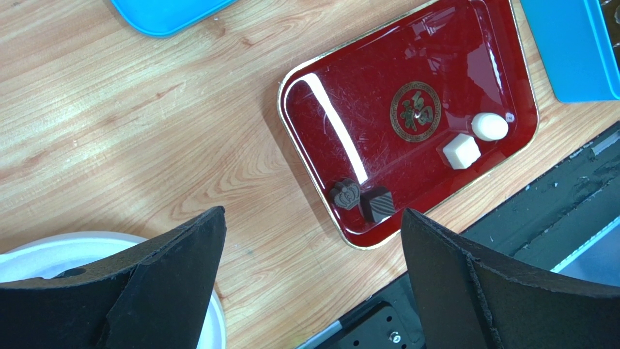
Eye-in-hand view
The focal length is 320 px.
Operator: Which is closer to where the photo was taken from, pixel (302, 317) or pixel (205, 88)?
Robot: Pixel (205, 88).
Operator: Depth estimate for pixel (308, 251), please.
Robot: 28.4 cm.
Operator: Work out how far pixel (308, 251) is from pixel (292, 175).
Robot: 7.1 cm.
